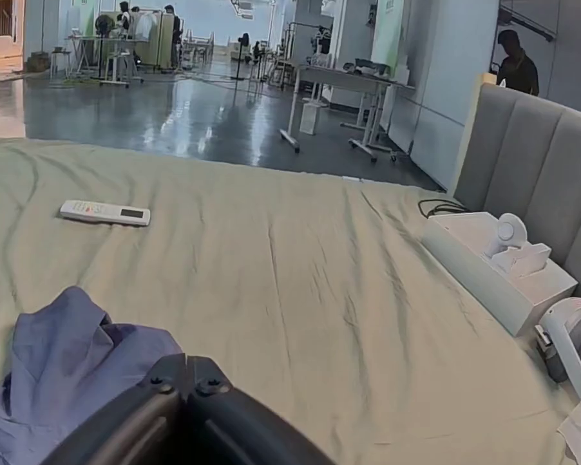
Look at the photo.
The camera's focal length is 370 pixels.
1. Report the depth value at the surface at (183, 271).
0.50 m
2. Not the pixel distance, the real one: how far is the surface at (183, 271) from the surface at (159, 183)?
0.32 m
3. Say the depth of the surface at (159, 183).
0.74 m
4. Give me the direct distance from the surface at (486, 33) to the surface at (334, 157).
1.64 m
5. Camera distance of the surface at (194, 106)?
4.17 m
